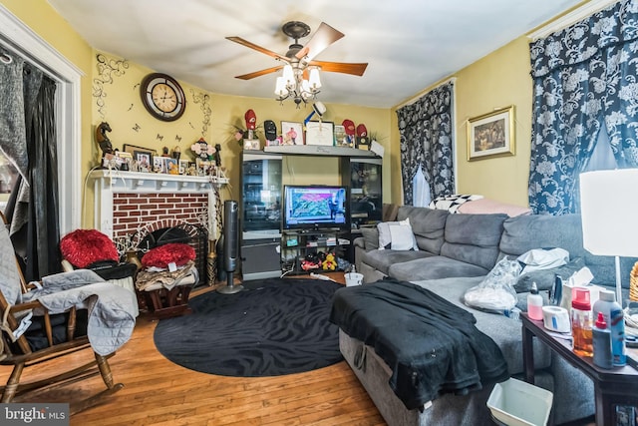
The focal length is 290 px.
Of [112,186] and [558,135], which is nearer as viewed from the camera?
[558,135]

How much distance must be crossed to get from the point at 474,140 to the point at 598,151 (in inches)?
46.1

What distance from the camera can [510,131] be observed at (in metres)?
2.76

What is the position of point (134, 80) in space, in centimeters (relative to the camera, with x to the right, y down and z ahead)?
(-200, -143, 313)

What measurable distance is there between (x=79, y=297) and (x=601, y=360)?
2.12m

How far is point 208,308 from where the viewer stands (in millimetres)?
2883

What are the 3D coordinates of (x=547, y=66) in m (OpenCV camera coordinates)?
(1.86, -1.19, 2.36)

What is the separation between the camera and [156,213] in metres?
3.30

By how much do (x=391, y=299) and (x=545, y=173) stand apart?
1858mm

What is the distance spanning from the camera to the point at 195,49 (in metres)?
2.84

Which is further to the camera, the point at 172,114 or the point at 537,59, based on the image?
the point at 172,114

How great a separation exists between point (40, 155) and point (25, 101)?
15.1 inches

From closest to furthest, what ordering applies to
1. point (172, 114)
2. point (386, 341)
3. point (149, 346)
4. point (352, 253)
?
1. point (386, 341)
2. point (149, 346)
3. point (172, 114)
4. point (352, 253)

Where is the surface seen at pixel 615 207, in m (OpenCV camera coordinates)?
(1.05, -0.02, 1.03)

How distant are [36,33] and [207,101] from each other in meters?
2.08

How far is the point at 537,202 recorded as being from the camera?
249cm

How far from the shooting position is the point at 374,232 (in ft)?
12.0

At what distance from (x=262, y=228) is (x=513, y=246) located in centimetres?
288

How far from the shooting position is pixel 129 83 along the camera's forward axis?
3086 millimetres

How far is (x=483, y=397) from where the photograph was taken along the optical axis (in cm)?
123

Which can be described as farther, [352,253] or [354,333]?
[352,253]

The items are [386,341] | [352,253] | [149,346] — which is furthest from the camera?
[352,253]

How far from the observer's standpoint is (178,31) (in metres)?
2.53
